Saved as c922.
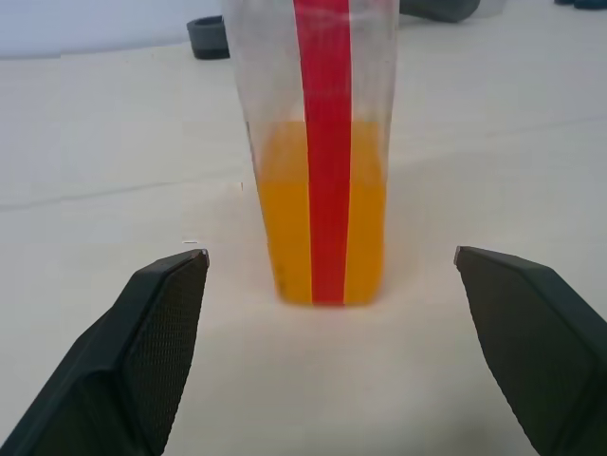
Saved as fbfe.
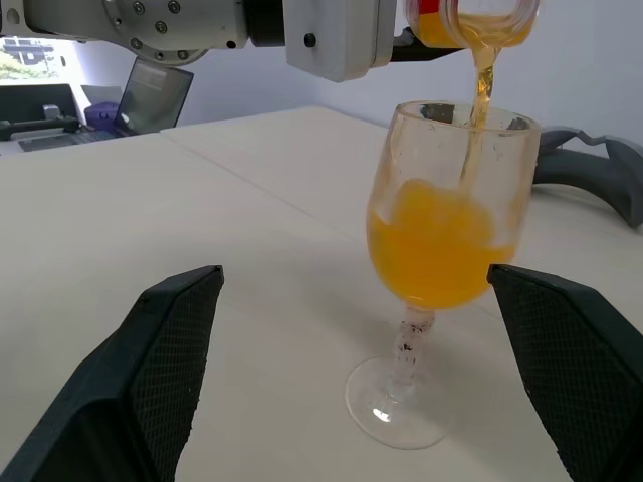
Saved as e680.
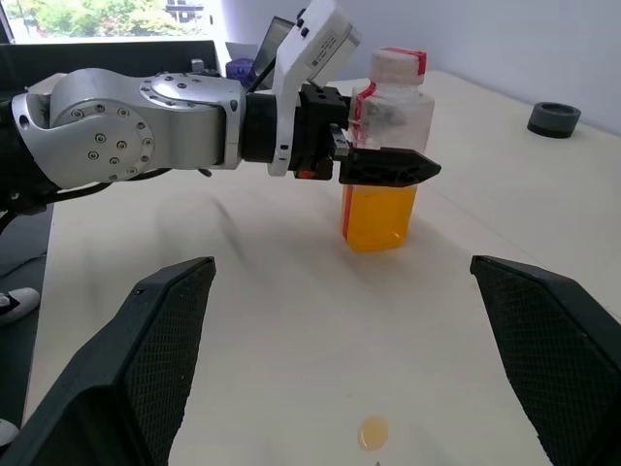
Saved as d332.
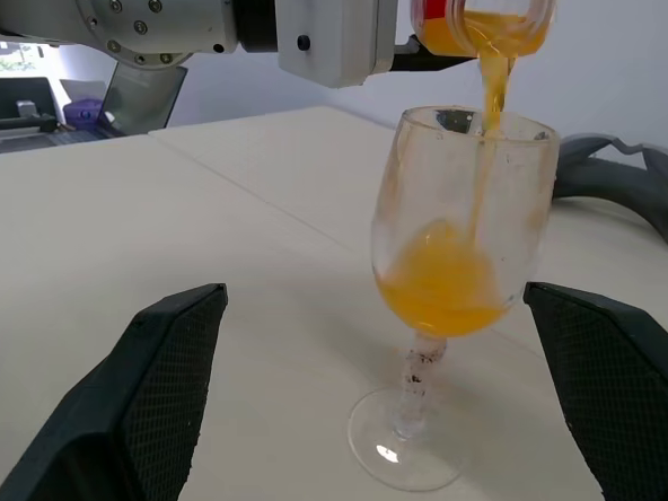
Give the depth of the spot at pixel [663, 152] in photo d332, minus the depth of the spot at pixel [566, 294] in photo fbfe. 40 centimetres
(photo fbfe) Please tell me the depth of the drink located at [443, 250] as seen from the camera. 16 centimetres
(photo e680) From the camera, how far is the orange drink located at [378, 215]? 32 centimetres
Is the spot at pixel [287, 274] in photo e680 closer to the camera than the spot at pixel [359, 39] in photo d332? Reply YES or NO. NO
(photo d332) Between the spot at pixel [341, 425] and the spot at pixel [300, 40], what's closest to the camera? the spot at pixel [300, 40]
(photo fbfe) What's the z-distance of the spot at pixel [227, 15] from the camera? 19 centimetres
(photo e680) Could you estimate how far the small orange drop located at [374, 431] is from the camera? 22 centimetres
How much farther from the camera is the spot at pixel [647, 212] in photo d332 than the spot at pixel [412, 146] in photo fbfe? 34 centimetres
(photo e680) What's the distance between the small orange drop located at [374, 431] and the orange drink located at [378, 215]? 17 centimetres
